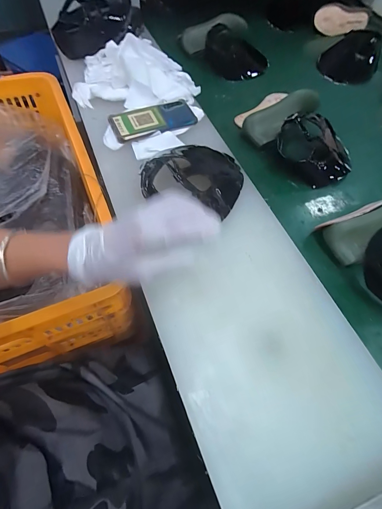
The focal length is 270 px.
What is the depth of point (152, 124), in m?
0.520
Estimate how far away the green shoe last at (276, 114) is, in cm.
59.2
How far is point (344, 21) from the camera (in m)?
0.838
